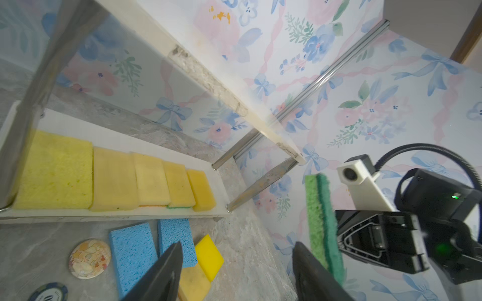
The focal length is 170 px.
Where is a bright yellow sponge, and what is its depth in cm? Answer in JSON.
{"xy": [198, 179], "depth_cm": 48.6}
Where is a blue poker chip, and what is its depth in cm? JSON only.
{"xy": [47, 291], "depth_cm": 23.4}
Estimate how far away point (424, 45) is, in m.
0.682
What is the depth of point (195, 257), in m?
0.387
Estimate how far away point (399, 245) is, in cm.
22.1
